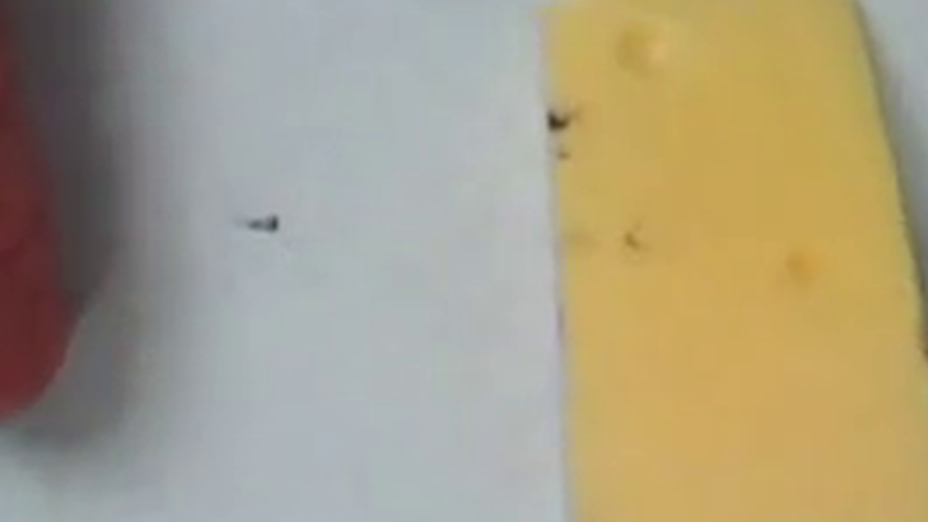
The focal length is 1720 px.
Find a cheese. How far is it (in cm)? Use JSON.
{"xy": [761, 467], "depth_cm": 15.1}
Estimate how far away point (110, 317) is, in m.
0.181
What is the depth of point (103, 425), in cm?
18.3
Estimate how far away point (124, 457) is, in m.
0.184
